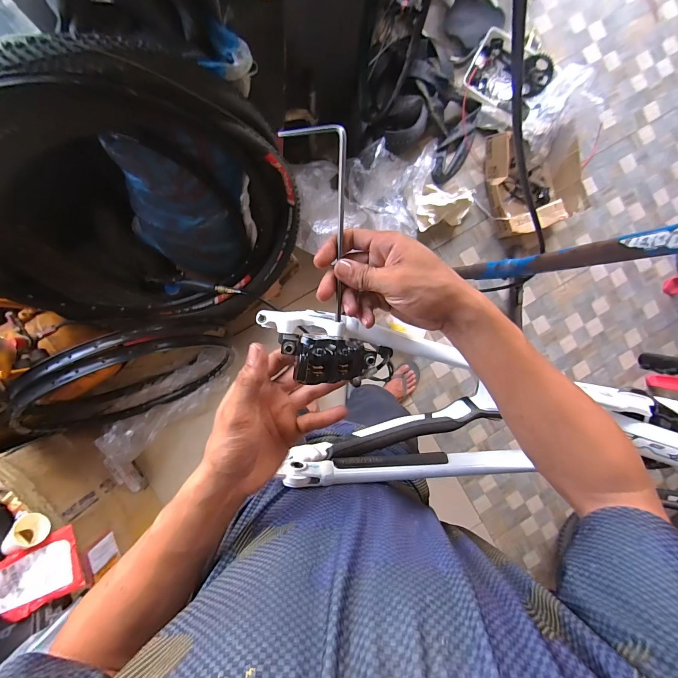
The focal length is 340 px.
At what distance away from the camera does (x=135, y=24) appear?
611 millimetres

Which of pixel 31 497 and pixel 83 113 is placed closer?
pixel 83 113

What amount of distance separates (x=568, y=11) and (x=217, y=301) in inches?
70.24

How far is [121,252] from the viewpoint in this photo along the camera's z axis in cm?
103.5

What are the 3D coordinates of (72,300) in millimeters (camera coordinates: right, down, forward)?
(-736, -105, 947)

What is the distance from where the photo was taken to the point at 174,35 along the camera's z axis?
0.640m

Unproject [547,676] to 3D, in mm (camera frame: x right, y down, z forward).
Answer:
(106, 171, 174)

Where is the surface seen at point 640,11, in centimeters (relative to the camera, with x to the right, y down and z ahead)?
(123.2, -133.7, 140.2)

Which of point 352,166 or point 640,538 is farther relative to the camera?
point 352,166

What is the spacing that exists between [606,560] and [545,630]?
7.4cm

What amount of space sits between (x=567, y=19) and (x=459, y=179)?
0.750 meters

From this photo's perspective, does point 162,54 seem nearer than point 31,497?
Yes

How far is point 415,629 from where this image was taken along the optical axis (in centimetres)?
19.2

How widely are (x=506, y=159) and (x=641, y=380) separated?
112.8 centimetres

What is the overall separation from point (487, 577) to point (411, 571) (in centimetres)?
6.7

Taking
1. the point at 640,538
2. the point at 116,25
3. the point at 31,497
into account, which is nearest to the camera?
the point at 640,538

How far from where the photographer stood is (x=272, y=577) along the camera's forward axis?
24.9 centimetres

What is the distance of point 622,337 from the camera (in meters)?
1.464

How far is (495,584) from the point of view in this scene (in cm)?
25.1

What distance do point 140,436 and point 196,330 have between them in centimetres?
47.9

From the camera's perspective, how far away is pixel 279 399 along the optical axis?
34.3cm

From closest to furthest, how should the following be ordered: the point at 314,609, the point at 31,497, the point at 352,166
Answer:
the point at 314,609 → the point at 31,497 → the point at 352,166

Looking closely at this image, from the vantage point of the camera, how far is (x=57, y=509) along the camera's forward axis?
0.889 metres
